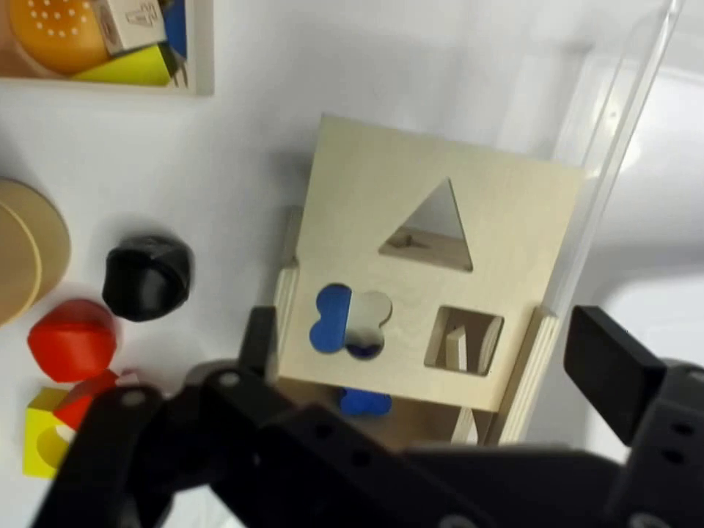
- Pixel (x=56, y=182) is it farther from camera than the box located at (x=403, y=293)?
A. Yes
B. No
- A
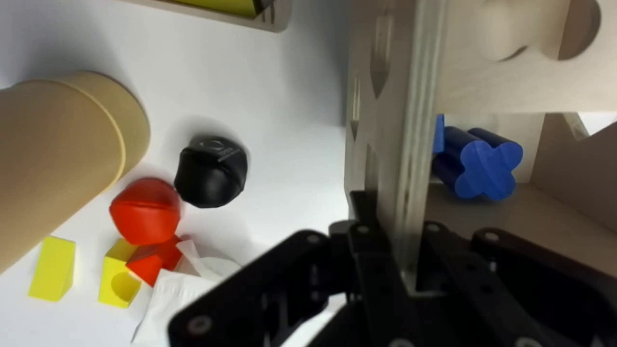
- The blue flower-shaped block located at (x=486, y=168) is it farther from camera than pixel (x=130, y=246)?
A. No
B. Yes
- A
